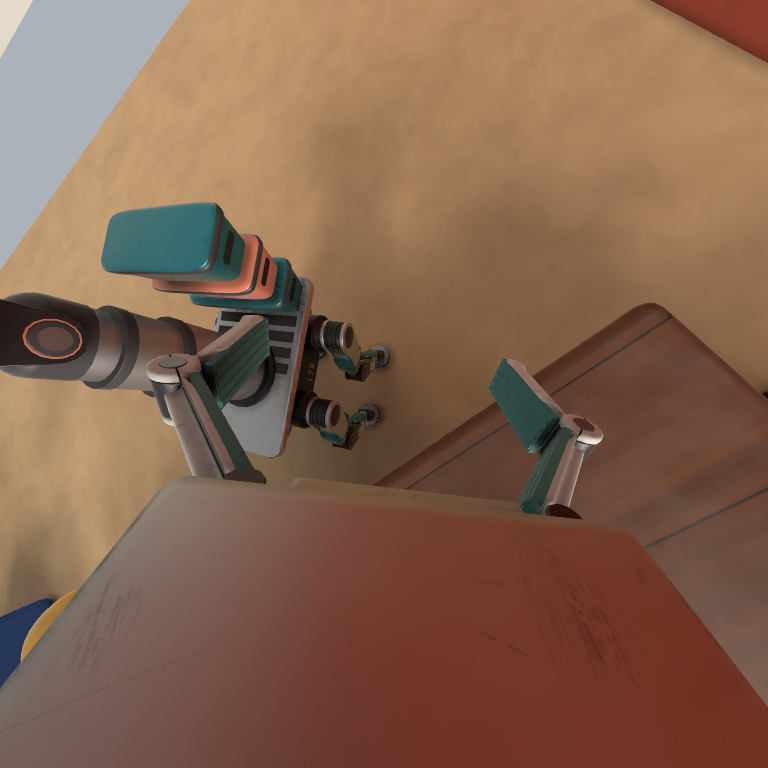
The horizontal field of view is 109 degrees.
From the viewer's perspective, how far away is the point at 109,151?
2.10 meters

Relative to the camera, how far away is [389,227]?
126.0 cm

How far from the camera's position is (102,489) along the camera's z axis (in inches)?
69.39

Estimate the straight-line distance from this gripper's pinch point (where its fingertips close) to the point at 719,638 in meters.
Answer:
0.35

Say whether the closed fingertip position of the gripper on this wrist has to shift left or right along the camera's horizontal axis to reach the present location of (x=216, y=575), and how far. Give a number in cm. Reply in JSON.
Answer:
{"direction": "left", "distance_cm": 2.5}

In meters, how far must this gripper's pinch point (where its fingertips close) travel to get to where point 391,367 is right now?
1.03

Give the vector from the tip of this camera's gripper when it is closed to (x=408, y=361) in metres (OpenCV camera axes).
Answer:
(0.104, -0.080, 1.002)

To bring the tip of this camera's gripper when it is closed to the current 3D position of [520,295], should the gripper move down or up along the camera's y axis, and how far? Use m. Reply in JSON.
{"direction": "up", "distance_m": 0.326}

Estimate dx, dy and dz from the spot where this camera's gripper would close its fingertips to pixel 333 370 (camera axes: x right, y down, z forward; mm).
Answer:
(-242, -46, 1117)

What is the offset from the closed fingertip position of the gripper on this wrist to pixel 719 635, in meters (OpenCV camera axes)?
(0.269, 0.221, 0.047)

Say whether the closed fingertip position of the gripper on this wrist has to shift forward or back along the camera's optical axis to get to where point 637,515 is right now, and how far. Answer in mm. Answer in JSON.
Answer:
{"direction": "forward", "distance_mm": 70}

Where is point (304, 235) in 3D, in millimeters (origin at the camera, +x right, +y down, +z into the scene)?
(-416, -777, 1416)

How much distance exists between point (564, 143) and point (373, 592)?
156.1 centimetres

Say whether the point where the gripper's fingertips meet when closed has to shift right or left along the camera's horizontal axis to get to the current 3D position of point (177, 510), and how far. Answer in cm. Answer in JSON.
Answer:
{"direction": "left", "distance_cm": 3.5}

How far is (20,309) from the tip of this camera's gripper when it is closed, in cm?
46.8

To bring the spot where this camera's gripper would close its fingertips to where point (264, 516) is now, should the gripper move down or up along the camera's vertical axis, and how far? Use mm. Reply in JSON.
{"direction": "down", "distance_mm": 40}

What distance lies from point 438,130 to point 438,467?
155.7cm

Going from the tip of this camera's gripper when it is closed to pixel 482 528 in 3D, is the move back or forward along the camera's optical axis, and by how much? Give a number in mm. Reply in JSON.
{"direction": "back", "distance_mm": 120}

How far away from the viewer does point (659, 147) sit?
0.95 metres

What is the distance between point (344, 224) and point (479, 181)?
0.64 metres
